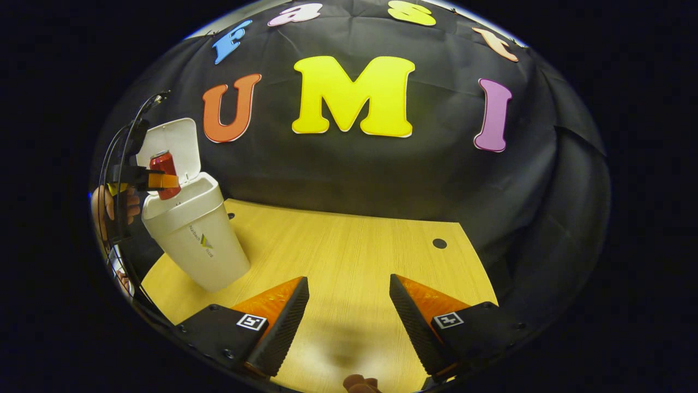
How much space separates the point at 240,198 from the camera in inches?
27.87

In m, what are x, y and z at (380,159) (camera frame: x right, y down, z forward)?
(0.092, -0.146, 0.514)

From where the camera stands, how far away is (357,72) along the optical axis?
374 millimetres

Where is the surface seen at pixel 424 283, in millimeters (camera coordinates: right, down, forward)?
(202, 250, 397)

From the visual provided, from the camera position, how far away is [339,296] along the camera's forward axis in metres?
0.37

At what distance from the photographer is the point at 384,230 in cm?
60.8

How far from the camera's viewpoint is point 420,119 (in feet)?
1.39

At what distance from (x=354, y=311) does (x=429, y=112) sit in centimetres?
62.2

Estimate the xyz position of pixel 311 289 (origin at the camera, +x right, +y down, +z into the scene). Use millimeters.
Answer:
(-98, 249, 380)

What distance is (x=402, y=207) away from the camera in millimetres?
625

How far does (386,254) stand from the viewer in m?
0.50

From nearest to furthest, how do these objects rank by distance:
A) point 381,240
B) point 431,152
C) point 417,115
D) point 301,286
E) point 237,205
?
1. point 301,286
2. point 417,115
3. point 431,152
4. point 381,240
5. point 237,205

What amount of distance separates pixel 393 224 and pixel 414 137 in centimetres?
36.2

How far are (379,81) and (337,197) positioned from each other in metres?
0.47

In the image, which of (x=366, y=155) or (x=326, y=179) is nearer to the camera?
(x=366, y=155)

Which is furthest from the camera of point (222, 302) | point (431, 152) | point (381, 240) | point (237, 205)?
point (237, 205)

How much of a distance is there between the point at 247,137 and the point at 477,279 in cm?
94.1

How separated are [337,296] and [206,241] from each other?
335 mm

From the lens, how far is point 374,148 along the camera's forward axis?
19.51 inches

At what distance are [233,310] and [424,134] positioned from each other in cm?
56.3

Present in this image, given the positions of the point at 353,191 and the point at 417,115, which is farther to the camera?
the point at 353,191

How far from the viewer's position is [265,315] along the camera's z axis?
0.08 meters

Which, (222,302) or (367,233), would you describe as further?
(367,233)
